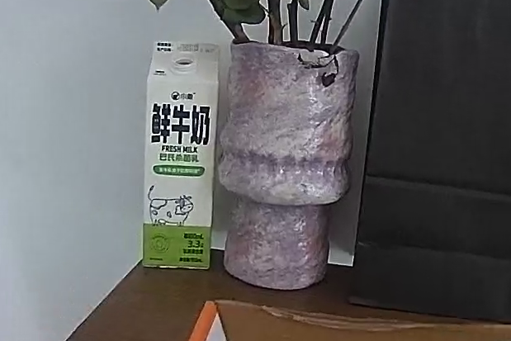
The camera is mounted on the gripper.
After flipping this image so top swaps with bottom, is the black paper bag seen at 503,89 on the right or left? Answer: right
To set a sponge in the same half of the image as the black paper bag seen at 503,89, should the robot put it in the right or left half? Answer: right
